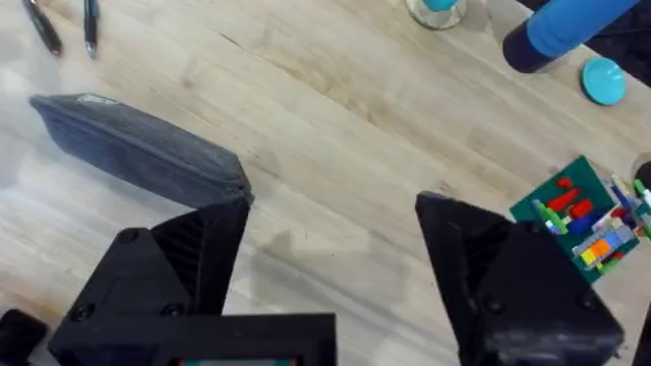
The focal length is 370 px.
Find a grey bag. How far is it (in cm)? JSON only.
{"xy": [134, 145], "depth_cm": 37.7}
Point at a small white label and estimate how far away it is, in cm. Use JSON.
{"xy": [89, 98], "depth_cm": 42.0}
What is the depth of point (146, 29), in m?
0.49
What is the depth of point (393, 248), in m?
0.50
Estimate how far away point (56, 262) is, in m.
0.43
